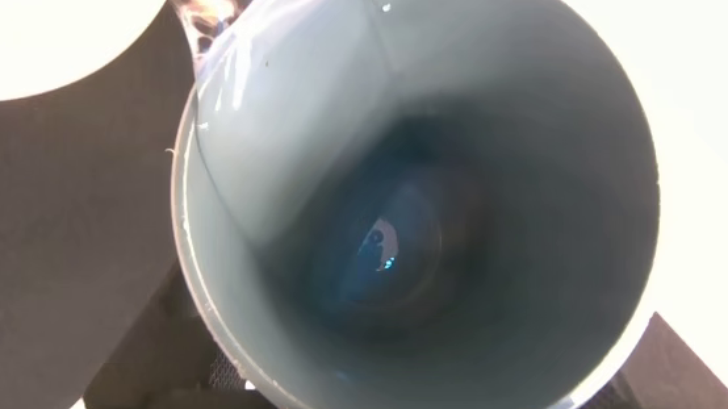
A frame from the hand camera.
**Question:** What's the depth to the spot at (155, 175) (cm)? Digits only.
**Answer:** 28.3

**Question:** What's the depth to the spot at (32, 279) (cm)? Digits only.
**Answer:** 24.1

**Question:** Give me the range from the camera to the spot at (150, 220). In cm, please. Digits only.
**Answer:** 30.1

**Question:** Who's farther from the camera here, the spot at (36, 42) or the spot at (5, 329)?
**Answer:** spot at (5, 329)

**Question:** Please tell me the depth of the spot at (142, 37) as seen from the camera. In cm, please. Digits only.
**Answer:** 22.1

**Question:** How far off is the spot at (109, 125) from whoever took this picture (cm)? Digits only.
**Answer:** 23.2

